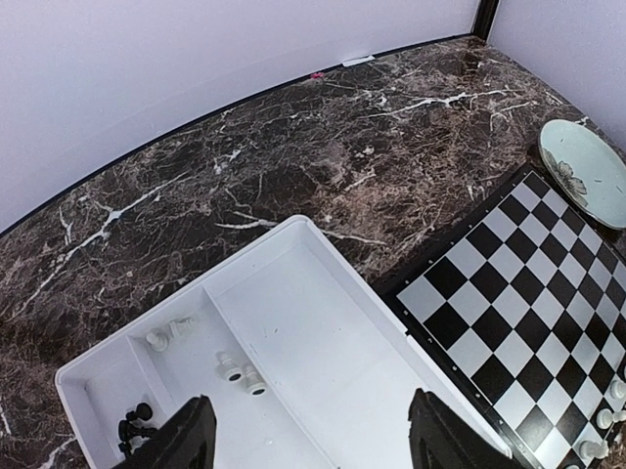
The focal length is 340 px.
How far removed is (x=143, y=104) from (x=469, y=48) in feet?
1.941

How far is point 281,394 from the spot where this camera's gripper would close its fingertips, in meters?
0.173

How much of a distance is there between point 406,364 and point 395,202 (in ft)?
0.549

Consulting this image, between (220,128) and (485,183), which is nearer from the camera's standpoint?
(485,183)

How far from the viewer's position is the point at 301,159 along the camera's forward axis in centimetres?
37.9

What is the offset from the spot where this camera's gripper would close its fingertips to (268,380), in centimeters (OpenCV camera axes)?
(-2.9, 5.4, 14.2)

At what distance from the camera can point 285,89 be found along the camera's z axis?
0.452m

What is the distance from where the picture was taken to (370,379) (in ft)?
0.826

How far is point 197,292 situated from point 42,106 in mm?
309

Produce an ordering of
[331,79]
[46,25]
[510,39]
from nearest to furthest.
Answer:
[46,25] → [331,79] → [510,39]

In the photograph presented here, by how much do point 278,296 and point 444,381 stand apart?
0.156 m

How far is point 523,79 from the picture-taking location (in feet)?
1.594

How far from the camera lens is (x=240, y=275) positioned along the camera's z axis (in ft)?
0.953

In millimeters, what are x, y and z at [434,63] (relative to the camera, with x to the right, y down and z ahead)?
(223, -297, 495)

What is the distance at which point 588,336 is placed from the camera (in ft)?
0.782

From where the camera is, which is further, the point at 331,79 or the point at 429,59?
the point at 429,59

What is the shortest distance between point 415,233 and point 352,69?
30.1 cm

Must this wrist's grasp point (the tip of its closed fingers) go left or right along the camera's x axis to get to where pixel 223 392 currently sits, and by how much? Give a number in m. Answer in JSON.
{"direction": "left", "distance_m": 0.069}

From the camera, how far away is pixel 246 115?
0.423m

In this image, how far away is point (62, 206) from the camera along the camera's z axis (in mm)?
360

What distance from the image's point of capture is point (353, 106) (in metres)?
0.429

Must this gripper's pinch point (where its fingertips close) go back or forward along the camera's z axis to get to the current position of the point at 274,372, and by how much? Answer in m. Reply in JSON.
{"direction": "forward", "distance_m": 0.165}

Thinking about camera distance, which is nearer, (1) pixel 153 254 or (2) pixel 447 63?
(1) pixel 153 254

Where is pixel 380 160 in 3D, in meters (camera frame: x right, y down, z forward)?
(0.087, -0.087, 0.375)

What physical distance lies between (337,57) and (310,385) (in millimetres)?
491

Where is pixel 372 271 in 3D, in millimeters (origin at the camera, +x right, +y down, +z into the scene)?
(62, 33, 306)

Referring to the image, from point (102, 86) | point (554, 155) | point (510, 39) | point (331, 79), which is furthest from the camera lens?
point (510, 39)
